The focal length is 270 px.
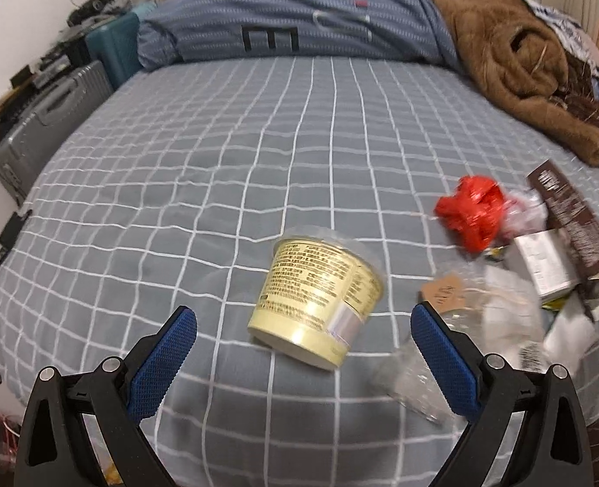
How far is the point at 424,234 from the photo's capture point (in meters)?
0.256

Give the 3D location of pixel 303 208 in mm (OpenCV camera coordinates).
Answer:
(4, -36, 277)

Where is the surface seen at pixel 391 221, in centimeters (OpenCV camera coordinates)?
(9.5, -2.2, 26.5)

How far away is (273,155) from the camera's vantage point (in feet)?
1.101

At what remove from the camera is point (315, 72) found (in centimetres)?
53.7

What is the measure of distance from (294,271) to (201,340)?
4.20 inches

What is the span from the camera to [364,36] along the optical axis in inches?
21.22

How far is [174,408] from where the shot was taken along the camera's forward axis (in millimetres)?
167

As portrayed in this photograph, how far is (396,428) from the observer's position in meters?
0.153

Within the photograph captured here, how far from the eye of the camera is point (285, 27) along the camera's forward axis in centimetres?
53.8

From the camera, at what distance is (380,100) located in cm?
44.3

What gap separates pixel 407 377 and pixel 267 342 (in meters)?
0.111

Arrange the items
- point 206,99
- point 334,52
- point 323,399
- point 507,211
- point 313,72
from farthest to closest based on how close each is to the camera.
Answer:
1. point 334,52
2. point 313,72
3. point 206,99
4. point 507,211
5. point 323,399

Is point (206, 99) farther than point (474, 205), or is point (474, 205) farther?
point (206, 99)

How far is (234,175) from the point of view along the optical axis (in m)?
0.314

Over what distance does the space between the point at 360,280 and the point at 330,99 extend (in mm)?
402

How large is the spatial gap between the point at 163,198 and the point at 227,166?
3.64 inches

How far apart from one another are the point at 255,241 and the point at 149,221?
0.439ft

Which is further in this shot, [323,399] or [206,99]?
[206,99]

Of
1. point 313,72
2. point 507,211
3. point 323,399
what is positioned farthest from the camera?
point 313,72

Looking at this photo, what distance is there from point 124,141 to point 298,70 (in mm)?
423

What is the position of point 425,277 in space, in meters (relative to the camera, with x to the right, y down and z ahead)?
(0.118, 0.033, 0.231)

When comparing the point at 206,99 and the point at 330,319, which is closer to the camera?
the point at 330,319
